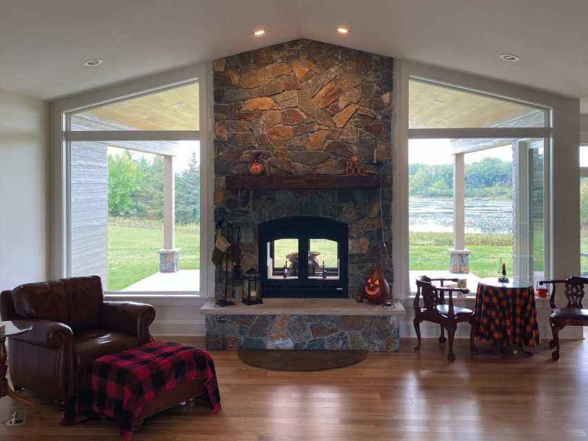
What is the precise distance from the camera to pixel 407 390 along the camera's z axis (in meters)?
4.34

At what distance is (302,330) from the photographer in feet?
17.9

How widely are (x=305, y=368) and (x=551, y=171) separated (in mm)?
3549

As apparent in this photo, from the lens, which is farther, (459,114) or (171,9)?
(459,114)

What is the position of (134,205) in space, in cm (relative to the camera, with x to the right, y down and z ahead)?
(-184, -17, 617)

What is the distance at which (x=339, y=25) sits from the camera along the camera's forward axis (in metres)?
5.09

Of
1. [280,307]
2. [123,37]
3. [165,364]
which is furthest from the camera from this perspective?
[280,307]

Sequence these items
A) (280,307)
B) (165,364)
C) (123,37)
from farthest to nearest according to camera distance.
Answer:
(280,307)
(123,37)
(165,364)

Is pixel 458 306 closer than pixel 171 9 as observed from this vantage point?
No

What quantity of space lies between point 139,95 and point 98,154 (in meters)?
0.83

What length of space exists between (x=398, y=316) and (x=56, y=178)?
13.5 ft

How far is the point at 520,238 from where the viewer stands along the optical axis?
6.04 metres

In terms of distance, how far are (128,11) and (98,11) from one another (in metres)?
0.23

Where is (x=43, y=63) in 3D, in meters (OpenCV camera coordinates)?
(-2.21, -1.38, 4.73)

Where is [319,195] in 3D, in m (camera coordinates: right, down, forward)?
(0.28, -0.28, 5.83)

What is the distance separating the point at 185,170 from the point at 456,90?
3222mm

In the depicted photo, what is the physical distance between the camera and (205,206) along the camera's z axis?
600 centimetres

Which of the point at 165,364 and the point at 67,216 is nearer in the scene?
the point at 165,364

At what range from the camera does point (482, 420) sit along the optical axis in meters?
3.74

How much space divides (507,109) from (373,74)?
5.28ft

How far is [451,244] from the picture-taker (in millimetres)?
6088

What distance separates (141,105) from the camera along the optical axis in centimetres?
612

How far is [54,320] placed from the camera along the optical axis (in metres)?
4.43
